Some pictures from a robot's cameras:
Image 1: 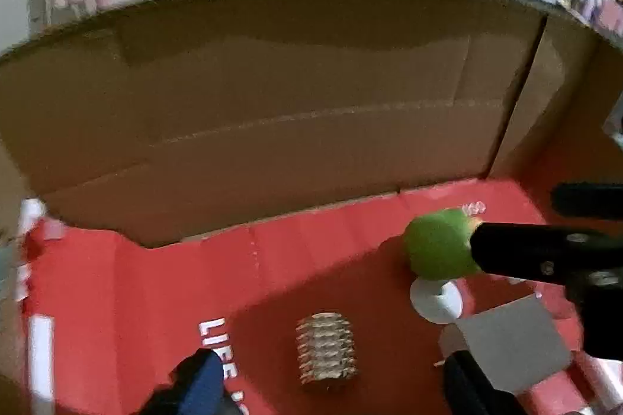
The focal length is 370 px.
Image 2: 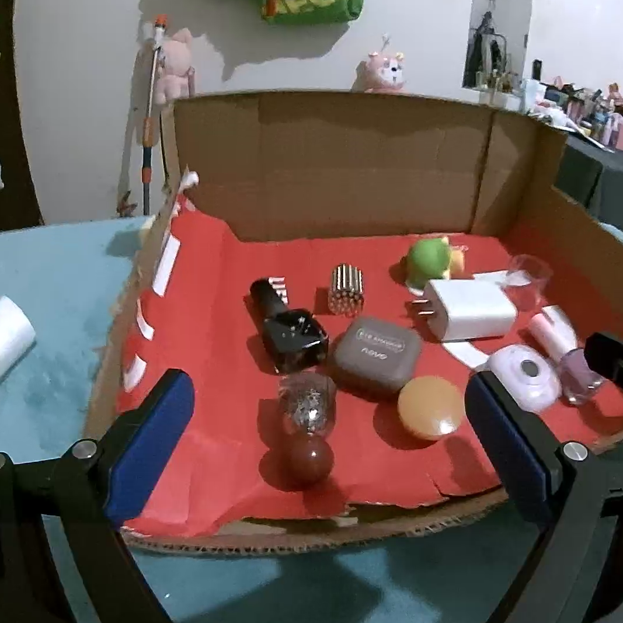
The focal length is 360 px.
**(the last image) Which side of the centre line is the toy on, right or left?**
Left

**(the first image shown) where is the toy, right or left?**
Right

